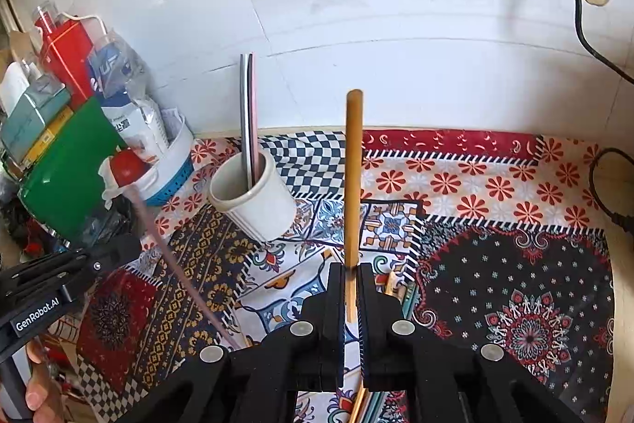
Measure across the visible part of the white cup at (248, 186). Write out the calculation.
Real size ≈ 12.1 cm
Edge pixels: (224, 162), (289, 227)
Size in the image = √((289 - 224)² + (227 - 162)²) = 92 px
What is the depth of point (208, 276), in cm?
35.9
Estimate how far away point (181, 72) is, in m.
0.392
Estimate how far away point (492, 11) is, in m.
0.210
